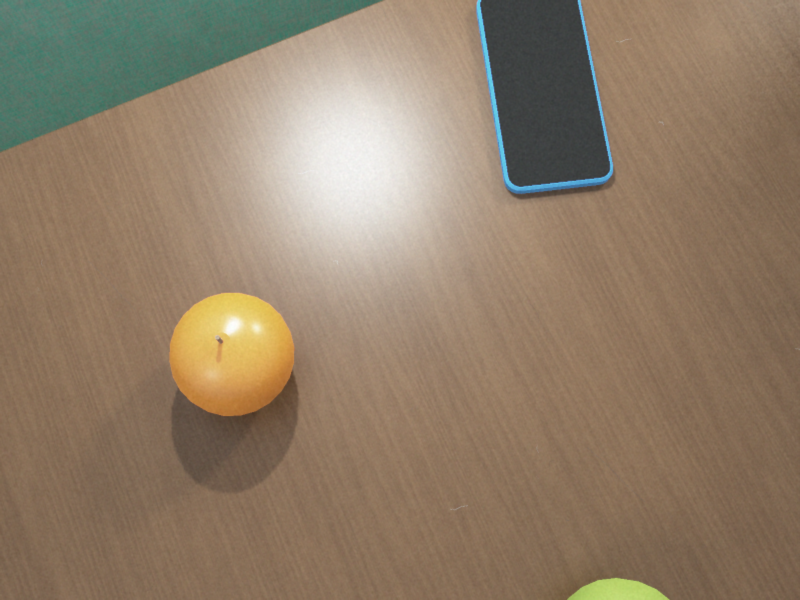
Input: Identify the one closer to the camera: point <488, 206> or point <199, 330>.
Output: point <199, 330>
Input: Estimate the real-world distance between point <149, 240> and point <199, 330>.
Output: 109 mm
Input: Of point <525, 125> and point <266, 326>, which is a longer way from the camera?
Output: point <525, 125>
